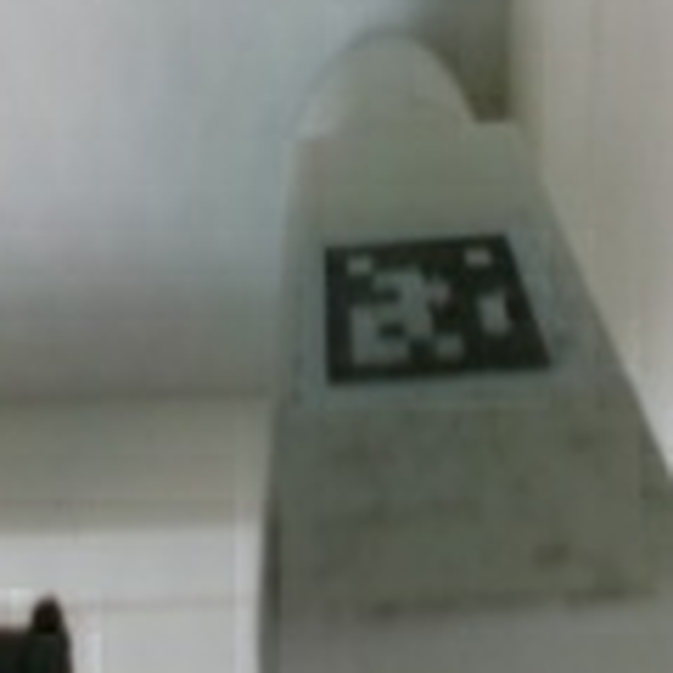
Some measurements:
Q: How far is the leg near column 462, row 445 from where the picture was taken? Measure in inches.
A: 2.8 inches
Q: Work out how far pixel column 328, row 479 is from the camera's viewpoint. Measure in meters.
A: 0.070 meters
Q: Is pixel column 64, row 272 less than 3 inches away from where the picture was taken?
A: No
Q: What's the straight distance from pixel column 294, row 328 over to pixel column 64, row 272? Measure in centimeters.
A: 7.2 centimeters
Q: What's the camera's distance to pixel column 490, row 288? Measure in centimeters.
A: 8.9 centimeters
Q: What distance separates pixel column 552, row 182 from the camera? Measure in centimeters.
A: 12.0 centimeters
